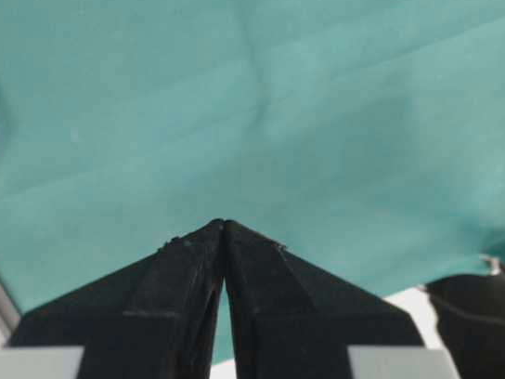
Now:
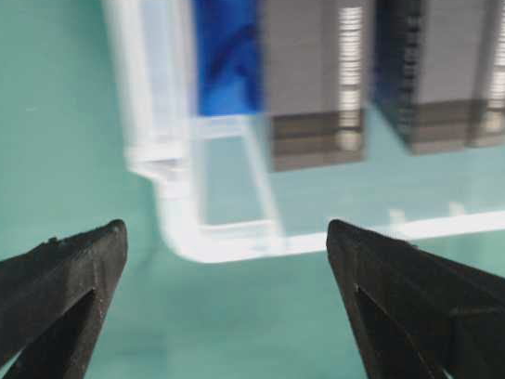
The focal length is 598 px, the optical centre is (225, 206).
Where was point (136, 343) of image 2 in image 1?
[256, 220]
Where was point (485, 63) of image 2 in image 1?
out of view
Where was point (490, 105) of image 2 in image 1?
out of view
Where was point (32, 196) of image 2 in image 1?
[131, 61]
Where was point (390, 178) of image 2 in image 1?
out of view
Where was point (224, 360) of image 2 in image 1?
[345, 221]
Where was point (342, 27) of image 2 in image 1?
out of view
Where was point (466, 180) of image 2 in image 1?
out of view
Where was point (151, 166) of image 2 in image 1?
out of view
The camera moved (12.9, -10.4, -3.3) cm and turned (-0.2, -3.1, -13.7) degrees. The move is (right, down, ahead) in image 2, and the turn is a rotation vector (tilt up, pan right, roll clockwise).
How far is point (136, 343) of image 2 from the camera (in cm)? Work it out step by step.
Same point in image 1: (256, 220)
Lens distortion: small
Corrected for the turn = (256, 220) rotated by (0.2, 3.1, 13.7) degrees = (284, 229)
Disparity in x = 284 - 136 = 148 px
Pixels from centre = 284 - 225 = 59 px
Depth = (focal length * move right - pixels from centre * move ahead) / disparity = (598 * 12.9 - 59 * (-3.3)) / 148 = (7714.2 - (-194.7)) / 148 = 7908.9 / 148 = 53.4 cm
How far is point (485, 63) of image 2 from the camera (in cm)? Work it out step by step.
Same point in image 1: out of view, so can't triangulate
Depth by eye: about 30.7 cm
